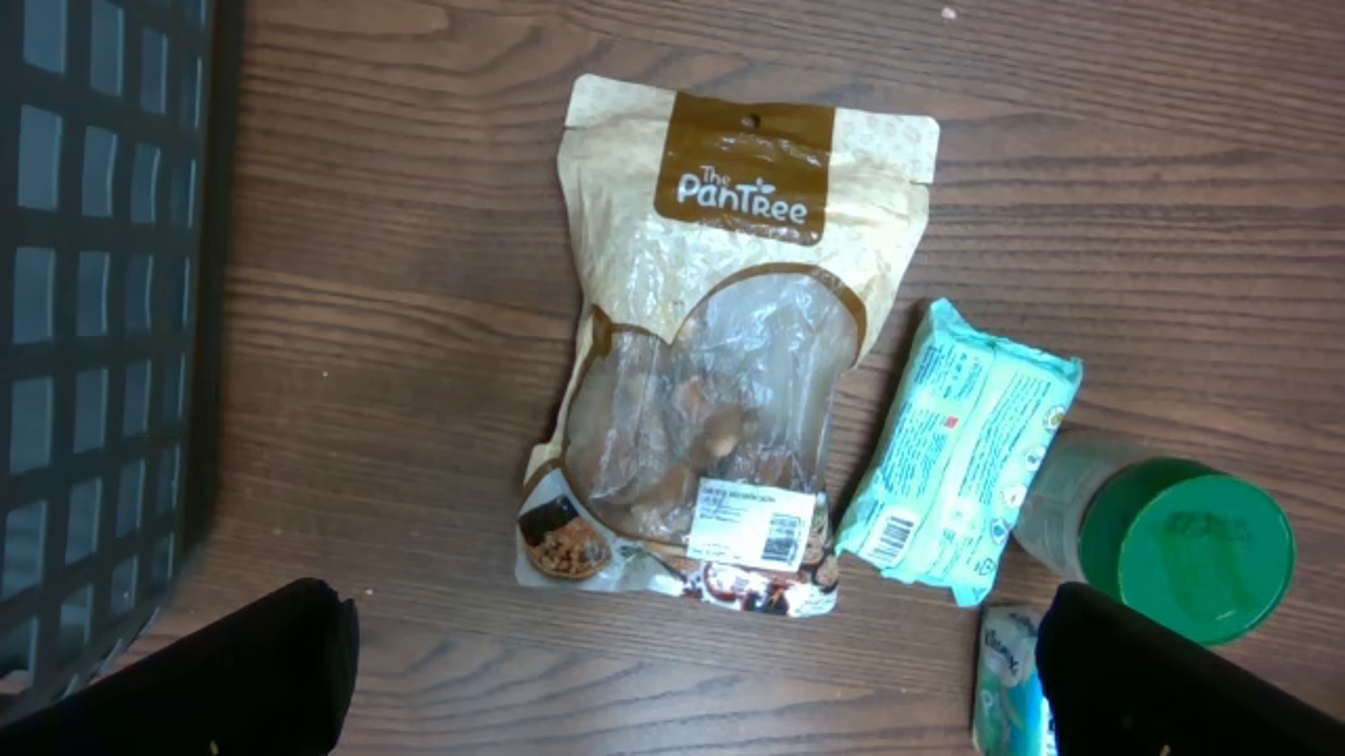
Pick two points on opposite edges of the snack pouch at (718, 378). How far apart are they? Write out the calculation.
Actual span ~ 21.5 cm
Edge pixels: (691, 594), (753, 105)
Apparent span = sqrt((753 - 691)**2 + (594 - 105)**2) = 493 px
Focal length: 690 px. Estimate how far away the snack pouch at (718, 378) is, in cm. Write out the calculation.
Distance = focal length * actual span / apparent span = 690 * 21.5 / 493 = 30.1 cm
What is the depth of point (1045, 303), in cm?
31.7
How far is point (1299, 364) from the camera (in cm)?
32.4
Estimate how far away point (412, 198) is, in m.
0.301
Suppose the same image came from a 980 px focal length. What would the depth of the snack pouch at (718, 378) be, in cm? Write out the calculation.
Distance = focal length * actual span / apparent span = 980 * 21.5 / 493 = 42.7 cm
